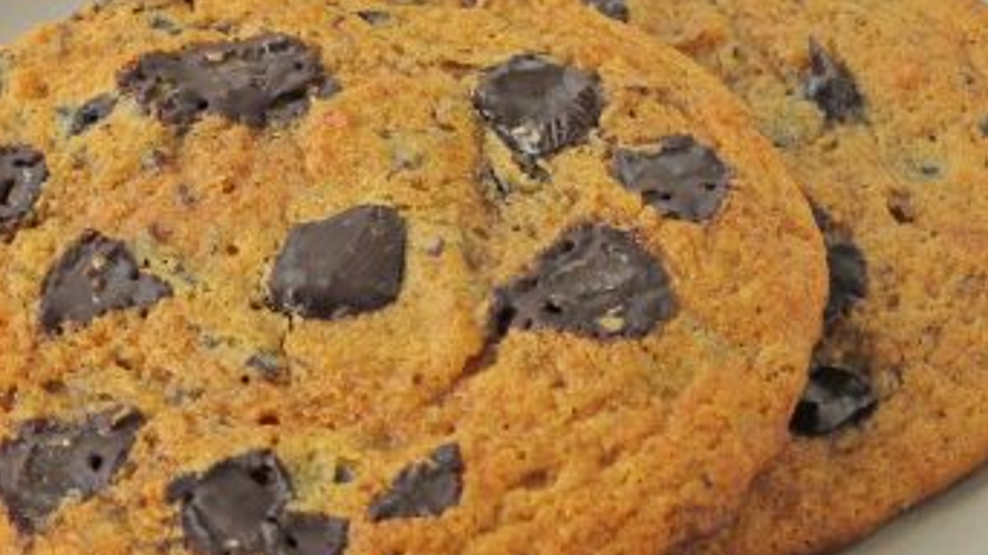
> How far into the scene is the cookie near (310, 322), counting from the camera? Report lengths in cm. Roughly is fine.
I'd say 53 centimetres.
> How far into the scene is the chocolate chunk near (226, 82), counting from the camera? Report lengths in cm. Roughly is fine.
I'd say 55 centimetres.
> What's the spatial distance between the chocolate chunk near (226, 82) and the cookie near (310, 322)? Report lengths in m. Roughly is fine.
Approximately 0.03 metres.
